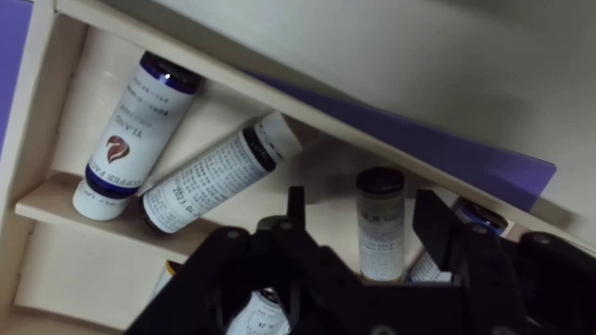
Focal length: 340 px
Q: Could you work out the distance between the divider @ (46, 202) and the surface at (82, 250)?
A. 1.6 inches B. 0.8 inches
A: A. 1.6 inches
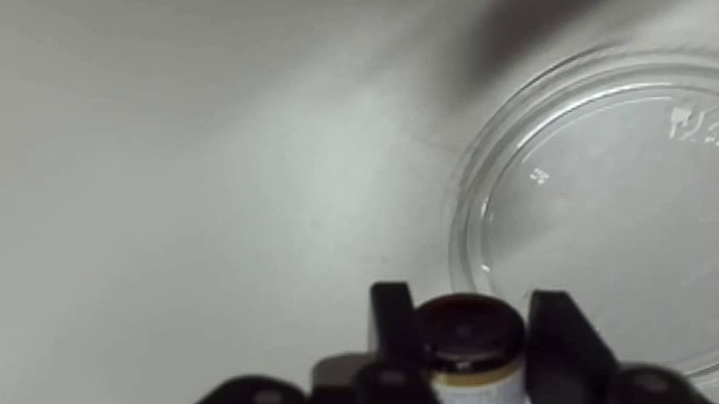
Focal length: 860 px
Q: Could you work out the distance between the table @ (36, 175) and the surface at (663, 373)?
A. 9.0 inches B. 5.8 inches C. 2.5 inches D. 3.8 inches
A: A. 9.0 inches
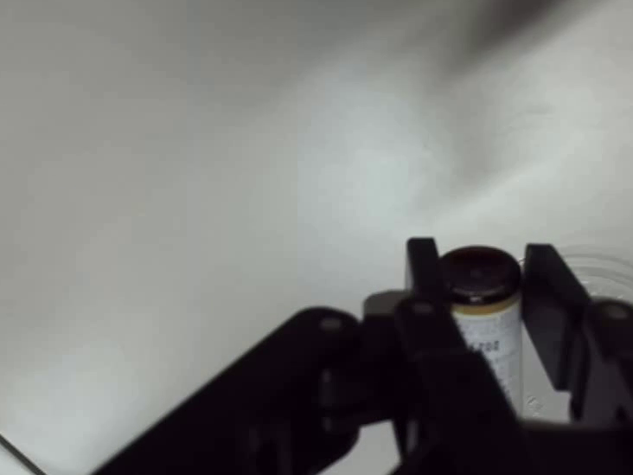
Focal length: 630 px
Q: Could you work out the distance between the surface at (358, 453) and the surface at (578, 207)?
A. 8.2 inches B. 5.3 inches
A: A. 8.2 inches
